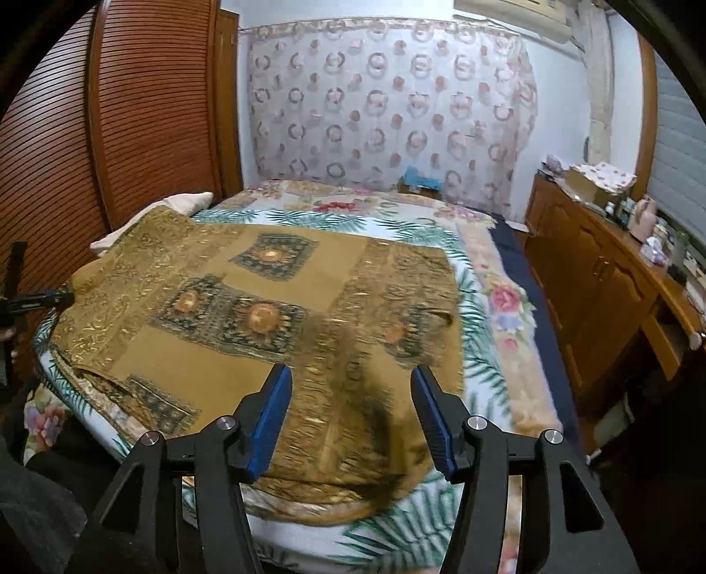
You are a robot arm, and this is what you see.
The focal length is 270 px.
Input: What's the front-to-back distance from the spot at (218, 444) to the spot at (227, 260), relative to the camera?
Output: 0.245 m
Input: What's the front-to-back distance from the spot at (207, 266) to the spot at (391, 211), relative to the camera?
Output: 0.884 m
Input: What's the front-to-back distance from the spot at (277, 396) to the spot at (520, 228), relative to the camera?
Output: 1.678 m
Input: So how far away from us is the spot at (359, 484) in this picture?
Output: 0.155 m
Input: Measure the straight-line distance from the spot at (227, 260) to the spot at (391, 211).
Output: 0.999 m
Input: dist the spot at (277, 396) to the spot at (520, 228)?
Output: 2.217 m
